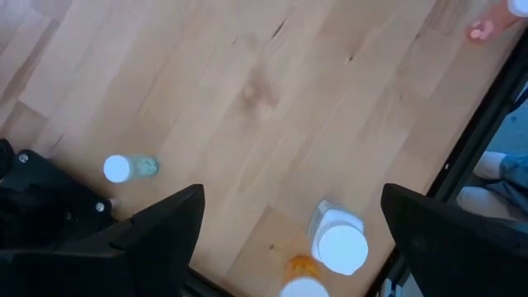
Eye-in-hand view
From the camera's view, to reach the white cap at (116, 168), which way must the white bottle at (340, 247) travel horizontally? Left.
In this photo, which way must the white bottle travel vertically to reach the white cap at (116, 168): up or down? Up.
Will moving the gripper forward by 1.6 in overshoot the white bottle at the fingertips? Yes or no? No.
